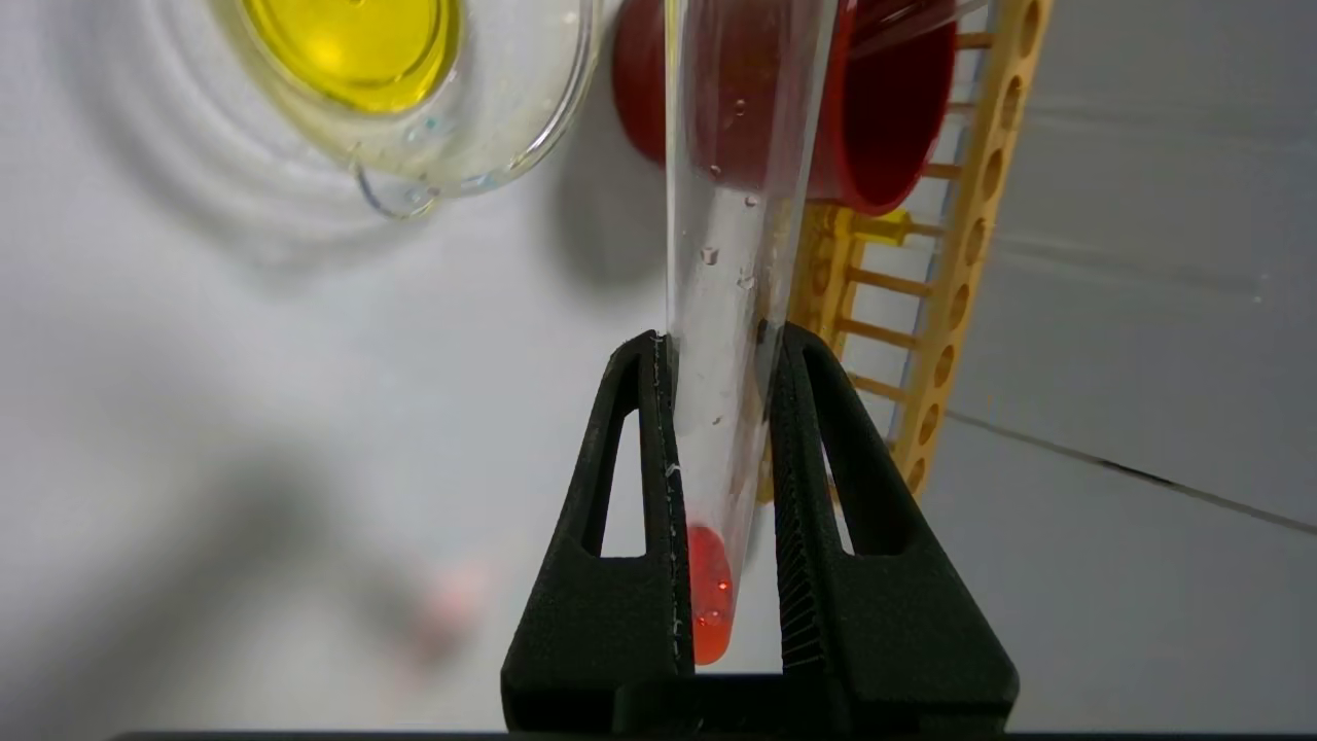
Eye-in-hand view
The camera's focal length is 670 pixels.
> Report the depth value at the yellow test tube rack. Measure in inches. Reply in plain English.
It's about 13.8 in away.
